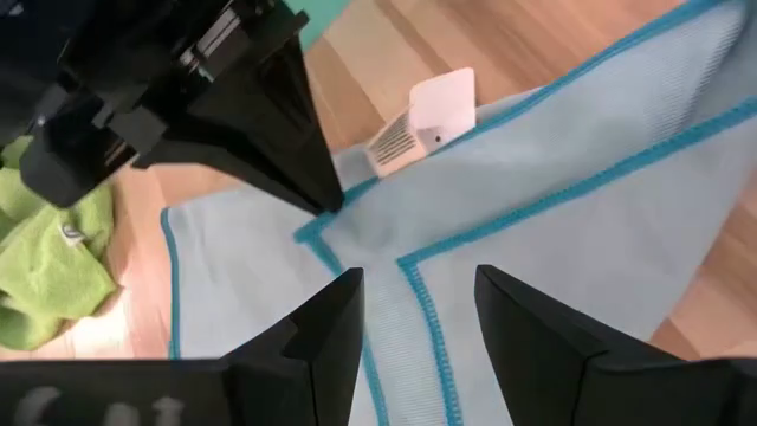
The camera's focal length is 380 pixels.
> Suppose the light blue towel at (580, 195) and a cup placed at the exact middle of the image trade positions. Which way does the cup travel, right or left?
right
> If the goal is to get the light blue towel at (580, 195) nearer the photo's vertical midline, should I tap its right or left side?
right
